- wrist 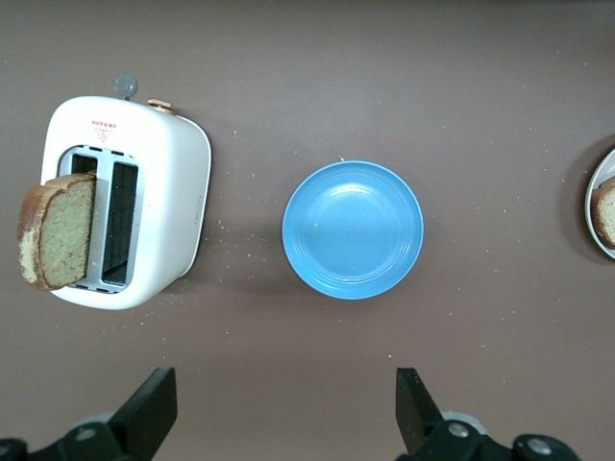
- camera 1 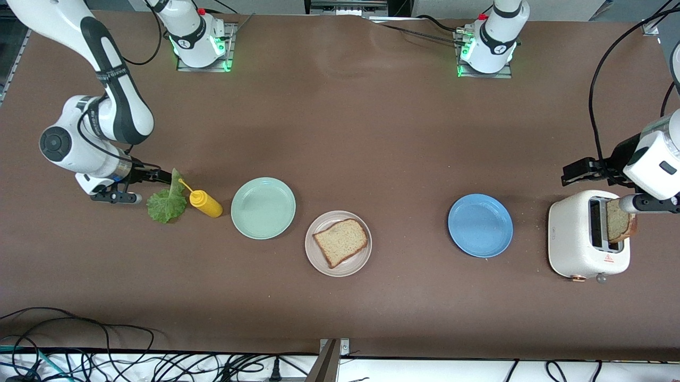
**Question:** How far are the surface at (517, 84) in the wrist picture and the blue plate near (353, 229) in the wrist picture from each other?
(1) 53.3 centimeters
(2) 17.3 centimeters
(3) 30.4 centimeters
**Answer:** 3

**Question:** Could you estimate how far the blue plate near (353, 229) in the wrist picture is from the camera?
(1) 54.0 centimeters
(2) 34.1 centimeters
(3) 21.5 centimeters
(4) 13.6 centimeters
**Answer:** 1

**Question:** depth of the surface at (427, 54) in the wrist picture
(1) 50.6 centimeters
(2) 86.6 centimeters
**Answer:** 1

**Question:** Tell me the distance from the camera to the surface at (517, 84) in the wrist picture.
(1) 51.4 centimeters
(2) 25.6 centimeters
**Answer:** 1

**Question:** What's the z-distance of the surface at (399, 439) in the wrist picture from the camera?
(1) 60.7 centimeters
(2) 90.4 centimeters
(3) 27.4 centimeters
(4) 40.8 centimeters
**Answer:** 1

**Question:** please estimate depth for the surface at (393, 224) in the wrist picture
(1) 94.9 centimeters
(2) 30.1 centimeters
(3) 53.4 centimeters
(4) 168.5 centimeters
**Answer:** 3

